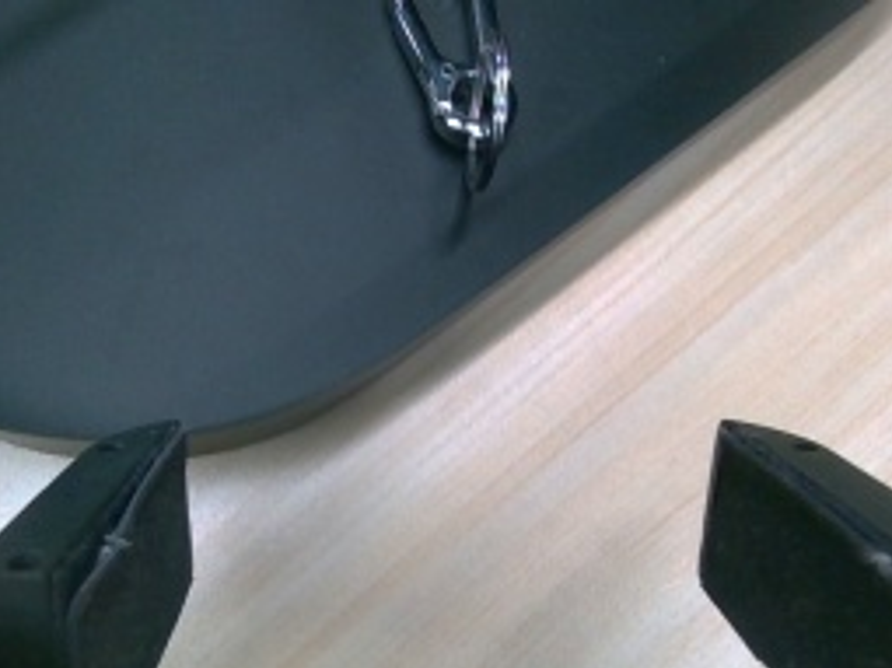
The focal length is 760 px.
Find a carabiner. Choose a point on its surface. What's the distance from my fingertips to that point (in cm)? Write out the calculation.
Where the fingertips would meet: at (439, 470), depth ≈ 11.4 cm
Carabiner: at (456, 71), depth ≈ 16.9 cm
Forward = object depth − fingertip depth = 16.9 − 11.4 = 5.5 cm
Right of the fingertips ≈ 0.9 cm
Down from the fingertips ≈ -8.5 cm
Total distance = √(forward² + right² + down²) = √(5.5² + 0.9² + (-8.5)²) = 10.2 cm
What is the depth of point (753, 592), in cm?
8.9
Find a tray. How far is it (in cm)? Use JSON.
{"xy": [68, 194], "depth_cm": 15.3}
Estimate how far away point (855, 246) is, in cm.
17.7
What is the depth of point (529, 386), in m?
0.159
